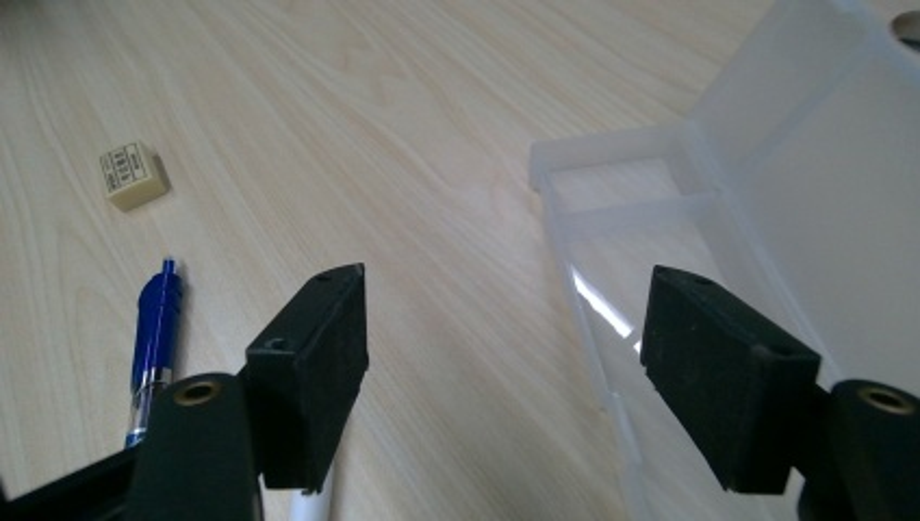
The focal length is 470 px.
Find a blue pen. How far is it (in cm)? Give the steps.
Position in the image: (161, 296)
Edges: (136, 351), (172, 355)
Apparent size = √((172 - 136)² + (355 - 351)²) = 36 px
Real size ≈ 1.4 cm
Distance = focal length · real size / apparent size = 470 · 1.4 / 36 = 18.3 cm
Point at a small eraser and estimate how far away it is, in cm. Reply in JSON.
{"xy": [135, 179], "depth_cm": 22.5}
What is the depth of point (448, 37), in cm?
29.3
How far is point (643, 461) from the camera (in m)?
0.162
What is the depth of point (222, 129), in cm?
25.9
